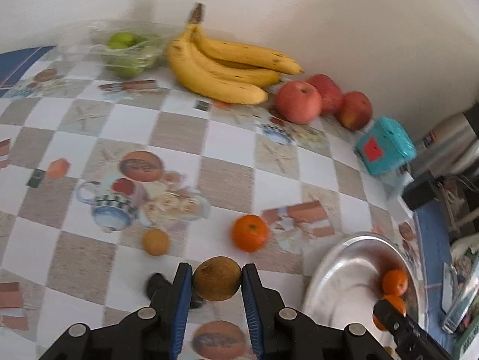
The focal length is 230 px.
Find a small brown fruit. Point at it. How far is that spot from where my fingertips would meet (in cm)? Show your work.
Where the fingertips would meet: pixel (213, 268), depth ~ 13.1 cm
Small brown fruit: pixel (217, 279), depth ~ 11.7 cm
Forward = object depth - fingertip depth = 11.7 - 13.1 = -1.4 cm
Right of the fingertips ~ 0.2 cm
Down from the fingertips ~ 0.2 cm
Total distance = sqrt(forward**2 + right**2 + down**2) = sqrt((-1.4)**2 + 0.2**2 + 0.2**2) = 1.4 cm
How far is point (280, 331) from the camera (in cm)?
6.9
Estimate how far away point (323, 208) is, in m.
0.28
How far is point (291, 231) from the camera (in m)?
0.26
